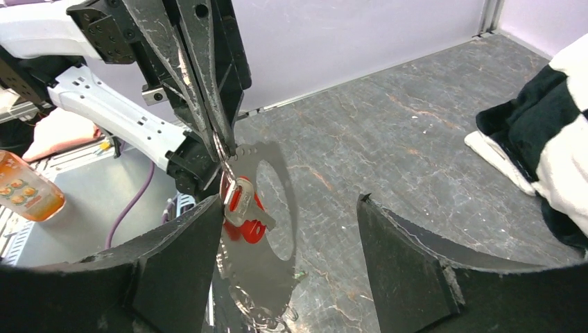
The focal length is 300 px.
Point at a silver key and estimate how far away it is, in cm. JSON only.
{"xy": [247, 211], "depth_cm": 17.1}
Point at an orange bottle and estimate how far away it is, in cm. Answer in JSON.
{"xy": [31, 195], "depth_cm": 60.2}
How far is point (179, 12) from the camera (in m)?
0.163
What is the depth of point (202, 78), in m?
0.160
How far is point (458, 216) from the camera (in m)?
0.451
